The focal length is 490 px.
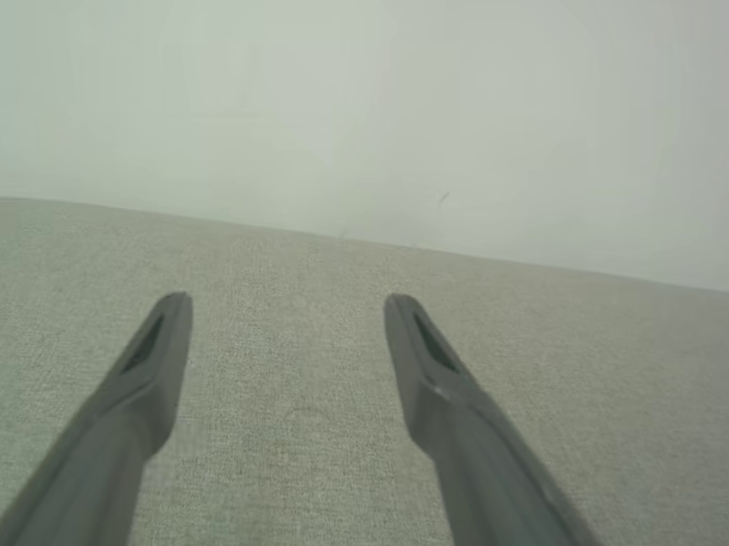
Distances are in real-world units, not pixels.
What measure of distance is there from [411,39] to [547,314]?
1.164 feet

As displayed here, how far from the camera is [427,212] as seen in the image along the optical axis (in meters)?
0.679

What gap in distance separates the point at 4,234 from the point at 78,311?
14.0 cm

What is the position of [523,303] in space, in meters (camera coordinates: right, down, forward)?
(0.127, 0.025, 0.420)

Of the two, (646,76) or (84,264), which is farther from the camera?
(646,76)

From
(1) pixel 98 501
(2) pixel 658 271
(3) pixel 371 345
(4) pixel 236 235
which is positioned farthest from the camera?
(2) pixel 658 271

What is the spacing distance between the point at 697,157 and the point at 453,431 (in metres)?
0.783

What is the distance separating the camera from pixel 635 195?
0.724m

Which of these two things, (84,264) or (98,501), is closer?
(98,501)

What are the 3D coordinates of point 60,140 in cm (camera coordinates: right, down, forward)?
(-37.4, -16.8, 53.9)

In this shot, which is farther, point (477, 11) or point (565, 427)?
point (477, 11)

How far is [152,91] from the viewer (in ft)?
1.766

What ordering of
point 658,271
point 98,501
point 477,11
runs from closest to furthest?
1. point 98,501
2. point 477,11
3. point 658,271

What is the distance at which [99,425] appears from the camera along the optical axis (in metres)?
0.066

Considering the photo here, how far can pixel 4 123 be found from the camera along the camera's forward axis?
51.6 cm

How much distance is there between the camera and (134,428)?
2.83 inches

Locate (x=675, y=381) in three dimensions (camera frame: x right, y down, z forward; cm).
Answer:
(21.3, 7.5, 36.6)

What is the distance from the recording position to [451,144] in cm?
64.1

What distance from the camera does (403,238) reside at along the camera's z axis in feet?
2.261

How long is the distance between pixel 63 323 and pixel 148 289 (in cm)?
6.1

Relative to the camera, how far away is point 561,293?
46.3 cm

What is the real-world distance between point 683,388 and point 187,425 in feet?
1.085

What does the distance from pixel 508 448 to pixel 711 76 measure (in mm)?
763
